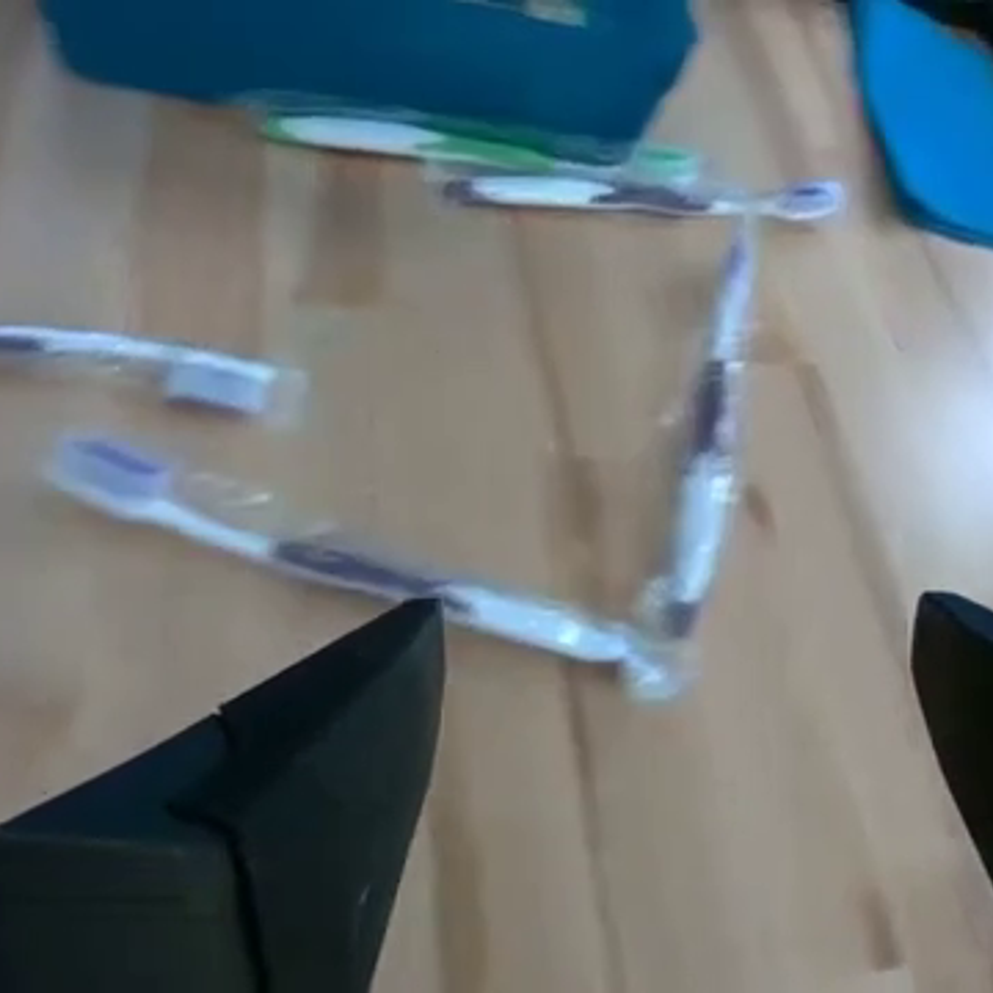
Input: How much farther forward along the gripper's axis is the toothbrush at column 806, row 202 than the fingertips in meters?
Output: ~0.343 metres
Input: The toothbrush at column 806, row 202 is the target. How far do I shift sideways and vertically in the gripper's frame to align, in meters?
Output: Right: 0.078 metres, up: 0.033 metres
